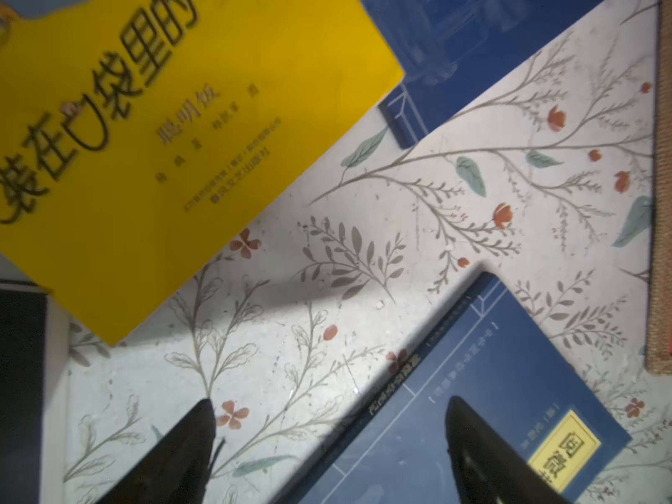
<question>Distance from camera to the spot at [201, 302] minus distance to the yellow book seen at [121, 152]: what is it? Give it in centimetres.</question>
<answer>2.6 centimetres.</answer>
<question>How far is the spot at [102, 422] from me, looking through this camera? Give it in centimetres.</question>
<answer>11.8 centimetres.</answer>
<question>Please give distance of the yellow book seen at [121, 152] from the spot at [201, 302]. Give it in centimetres.</question>
<answer>6.0 centimetres.</answer>
<question>what is distance between the spot at [305, 131] and the spot at [102, 422]
Give it in centimetres.</question>
<answer>14.2 centimetres.</answer>
<question>Report the point-to-point distance between the spot at [452, 378] and the spot at [379, 95]. Give it in centimetres.</question>
<answer>12.7 centimetres.</answer>
